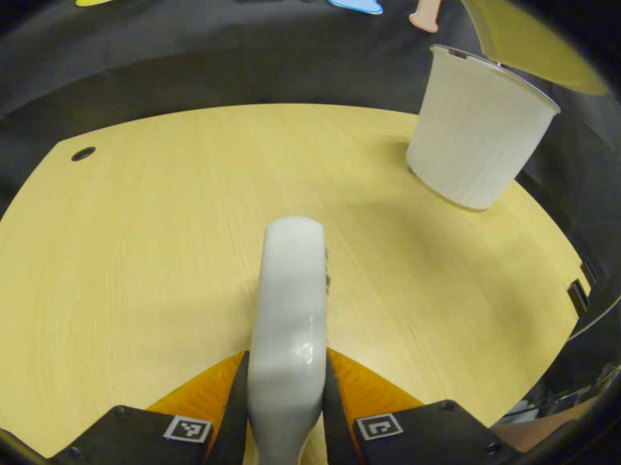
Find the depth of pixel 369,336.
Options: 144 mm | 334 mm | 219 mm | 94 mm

219 mm

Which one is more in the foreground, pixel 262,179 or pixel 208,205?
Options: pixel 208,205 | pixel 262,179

pixel 208,205

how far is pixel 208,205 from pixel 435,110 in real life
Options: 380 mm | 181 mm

380 mm

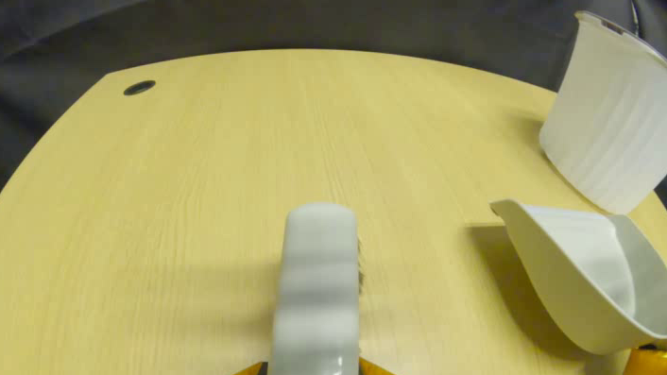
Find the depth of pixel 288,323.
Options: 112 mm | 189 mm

112 mm

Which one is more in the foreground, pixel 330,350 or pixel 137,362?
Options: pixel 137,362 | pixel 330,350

pixel 330,350

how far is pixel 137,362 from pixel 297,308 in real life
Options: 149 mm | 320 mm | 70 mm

149 mm

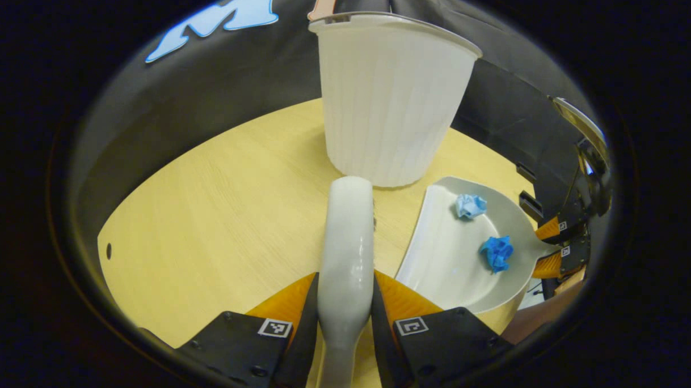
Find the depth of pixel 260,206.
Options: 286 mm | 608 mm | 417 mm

286 mm

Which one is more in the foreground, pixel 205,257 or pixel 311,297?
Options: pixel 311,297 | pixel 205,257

pixel 311,297

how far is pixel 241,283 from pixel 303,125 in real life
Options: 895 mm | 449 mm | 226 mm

449 mm

